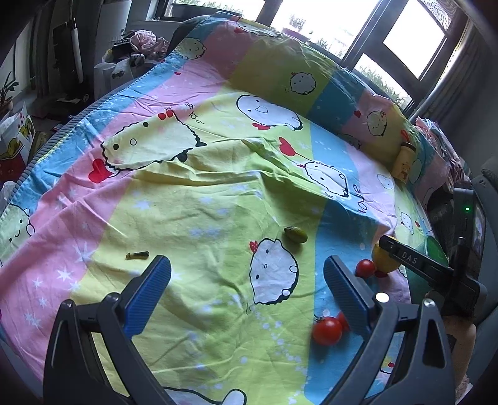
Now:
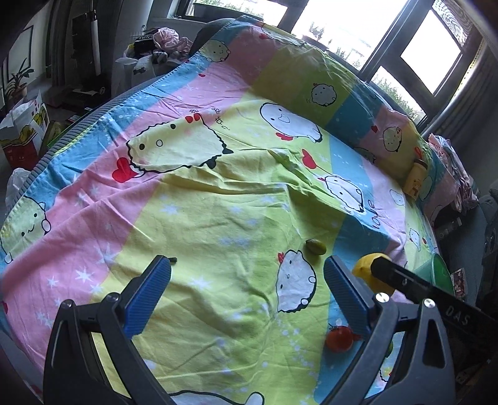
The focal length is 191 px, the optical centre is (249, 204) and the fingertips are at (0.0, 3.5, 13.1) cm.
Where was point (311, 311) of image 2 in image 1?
[293, 302]
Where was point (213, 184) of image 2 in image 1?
[184, 177]
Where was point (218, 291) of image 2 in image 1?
[188, 283]
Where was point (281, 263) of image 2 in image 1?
[255, 252]
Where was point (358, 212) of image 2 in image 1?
[341, 197]
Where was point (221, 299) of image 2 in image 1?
[190, 291]
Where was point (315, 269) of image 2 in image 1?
[296, 257]
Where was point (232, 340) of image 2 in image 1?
[204, 333]
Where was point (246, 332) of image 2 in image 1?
[217, 325]
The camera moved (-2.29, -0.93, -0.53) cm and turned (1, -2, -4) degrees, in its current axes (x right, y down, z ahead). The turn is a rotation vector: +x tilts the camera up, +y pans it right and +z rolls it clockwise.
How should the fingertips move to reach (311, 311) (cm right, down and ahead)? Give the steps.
In image 1: (293, 302)
Lens distortion: too large to triangulate
Depth ≈ 18.0 cm
Right of the camera ≈ 6.8 cm
Down from the camera ≈ 11.9 cm
Offset = (right, down, depth) − fingertips = (6.8, 11.9, 18.0) − (0.0, 3.5, 13.1) = (6.8, 8.4, 4.9) cm
If I closed now, would that point be between the fingertips? no
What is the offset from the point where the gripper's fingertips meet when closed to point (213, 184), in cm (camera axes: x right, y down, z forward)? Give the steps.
In image 1: (184, 177)
Lens distortion: too large to triangulate
Depth ≈ 21.6 cm
Right of the camera = (x − centre x) × depth ÷ focal length = (213 − 249) × 21.6 ÷ 191 = -4.1 cm
Down from the camera = (y − centre y) × depth ÷ focal length = (184 − 204) × 21.6 ÷ 191 = -2.3 cm
Offset = (right, down, depth) − fingertips = (-4.1, -2.3, 21.6) − (0.0, 3.5, 13.1) = (-4.1, -5.8, 8.5) cm
If I closed now, would that point be between the fingertips? no
